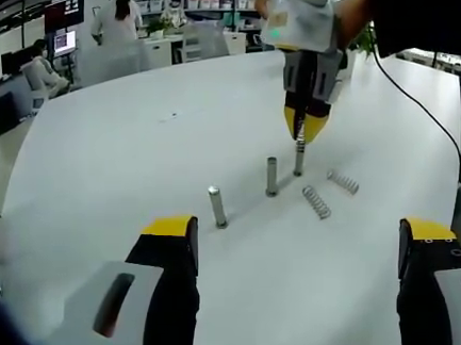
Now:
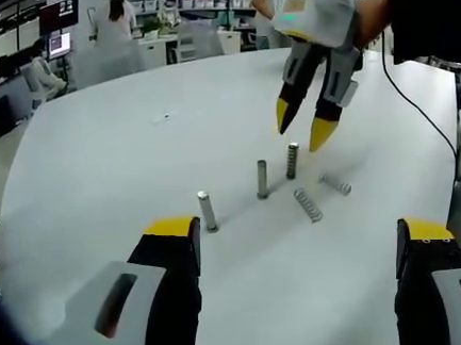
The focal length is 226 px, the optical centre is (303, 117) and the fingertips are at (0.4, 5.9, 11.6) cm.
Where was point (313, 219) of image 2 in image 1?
[321, 216]
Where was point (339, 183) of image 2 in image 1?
[347, 181]
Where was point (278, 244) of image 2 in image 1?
[286, 240]
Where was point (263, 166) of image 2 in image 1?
[273, 163]
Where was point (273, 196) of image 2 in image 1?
[281, 193]
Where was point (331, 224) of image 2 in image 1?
[338, 221]
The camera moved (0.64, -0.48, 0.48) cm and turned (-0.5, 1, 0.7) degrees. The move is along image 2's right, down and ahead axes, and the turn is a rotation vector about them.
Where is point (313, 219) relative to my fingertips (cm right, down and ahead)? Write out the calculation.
In image 1: (321, 216)
Lens distortion: small
Corrected for the turn = (321, 216) rotated by (0.5, -1, -0.7) degrees = (318, 213)
Disparity in y = 213 - 219 = -6 px, too small to triangulate
Depth by eye ≈ 26.2 cm
Right of the camera ≈ 1.2 cm
Down from the camera ≈ 12.7 cm
From the fingertips = (right, down, depth) - fingertips = (1.2, 12.7, 26.2) - (0.4, 5.9, 11.6) = (0.8, 6.8, 14.6) cm
Between the fingers? no
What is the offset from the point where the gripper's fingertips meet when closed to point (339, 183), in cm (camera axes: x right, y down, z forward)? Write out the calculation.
In image 1: (347, 181)
Lens distortion: small
Corrected for the turn = (347, 181) rotated by (0.5, -1, -0.7) degrees = (344, 178)
Disparity in x = 344 - 339 = 5 px, too small to triangulate
Depth by eye ≈ 32.4 cm
Right of the camera ≈ 5.3 cm
Down from the camera ≈ 9.9 cm
From the fingertips = (right, down, depth) - fingertips = (5.3, 9.9, 32.4) - (0.4, 5.9, 11.6) = (4.9, 4.0, 20.8) cm
Between the fingers? no
